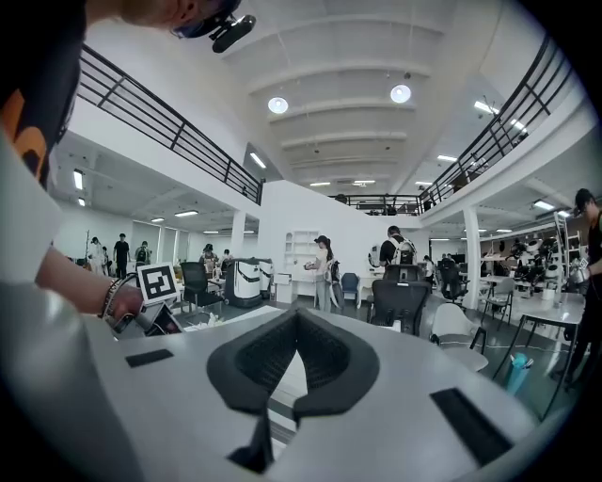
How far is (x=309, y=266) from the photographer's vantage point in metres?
2.460

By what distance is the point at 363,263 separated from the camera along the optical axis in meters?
3.217

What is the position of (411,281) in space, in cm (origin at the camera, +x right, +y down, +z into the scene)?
(89.4, 35.2, 94.0)

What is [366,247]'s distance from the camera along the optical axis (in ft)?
10.752

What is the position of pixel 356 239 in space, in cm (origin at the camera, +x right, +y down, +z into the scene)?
(138.1, 3.8, 335.4)

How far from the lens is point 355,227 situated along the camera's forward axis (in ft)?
11.174

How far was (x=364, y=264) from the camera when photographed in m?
3.209

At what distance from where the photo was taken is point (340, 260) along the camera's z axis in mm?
3334

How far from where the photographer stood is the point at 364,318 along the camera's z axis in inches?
89.19

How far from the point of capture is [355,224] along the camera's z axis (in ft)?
11.214

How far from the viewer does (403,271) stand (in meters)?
0.959

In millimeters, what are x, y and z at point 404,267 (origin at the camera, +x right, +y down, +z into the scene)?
(828, 235, 960)
